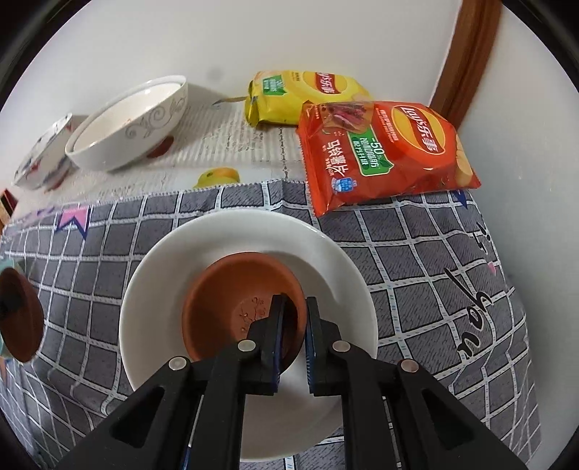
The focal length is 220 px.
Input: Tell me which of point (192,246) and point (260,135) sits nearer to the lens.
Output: point (192,246)
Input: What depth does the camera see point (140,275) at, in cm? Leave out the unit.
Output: 9
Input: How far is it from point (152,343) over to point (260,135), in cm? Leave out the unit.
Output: 24
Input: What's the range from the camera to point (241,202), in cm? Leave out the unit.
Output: 18
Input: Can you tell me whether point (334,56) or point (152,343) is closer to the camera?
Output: point (152,343)
